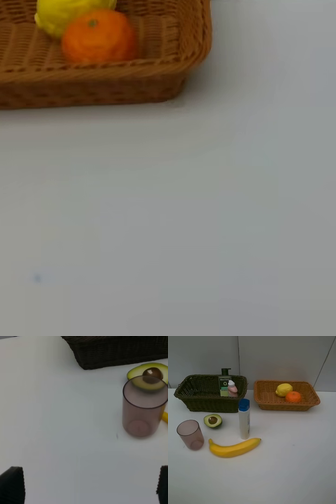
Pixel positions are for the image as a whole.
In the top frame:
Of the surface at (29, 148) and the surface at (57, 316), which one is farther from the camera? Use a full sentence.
Of the surface at (57, 316) and the surface at (29, 148), the one sitting further away is the surface at (29, 148).
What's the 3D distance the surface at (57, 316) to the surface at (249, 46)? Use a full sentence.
The estimated distance from the surface at (249, 46) to the surface at (57, 316) is 36.1 cm.
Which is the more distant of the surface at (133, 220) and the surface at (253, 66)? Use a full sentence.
When the surface at (133, 220) and the surface at (253, 66) are compared by camera distance, the farther is the surface at (253, 66).
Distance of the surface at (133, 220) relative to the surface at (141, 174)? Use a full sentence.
In the real scene, the surface at (141, 174) and the surface at (133, 220) are separated by 5.2 cm, point to point.
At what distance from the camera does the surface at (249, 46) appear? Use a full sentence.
The z-distance from the camera to the surface at (249, 46) is 61.7 cm.
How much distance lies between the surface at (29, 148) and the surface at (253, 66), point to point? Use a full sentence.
Taking depth into account, the surface at (29, 148) and the surface at (253, 66) are 24.7 cm apart.
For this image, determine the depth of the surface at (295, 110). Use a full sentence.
The range from the camera to the surface at (295, 110) is 53.9 cm.
